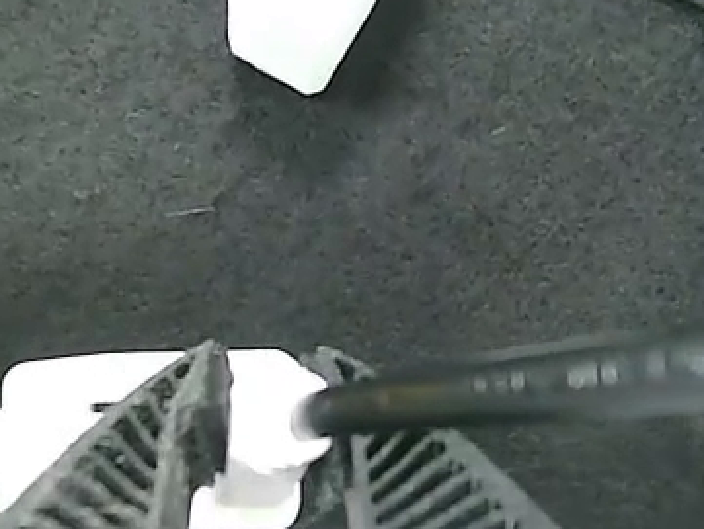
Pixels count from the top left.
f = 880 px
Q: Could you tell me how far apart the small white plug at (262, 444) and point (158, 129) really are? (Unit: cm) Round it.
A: 8 cm.
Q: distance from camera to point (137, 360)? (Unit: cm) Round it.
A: 16 cm.
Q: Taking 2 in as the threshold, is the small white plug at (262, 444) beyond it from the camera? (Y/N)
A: Y.
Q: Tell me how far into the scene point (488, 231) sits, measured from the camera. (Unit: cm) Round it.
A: 17 cm.
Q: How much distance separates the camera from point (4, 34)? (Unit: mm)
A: 172 mm.
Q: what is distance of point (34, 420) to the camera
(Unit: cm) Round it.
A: 15 cm.
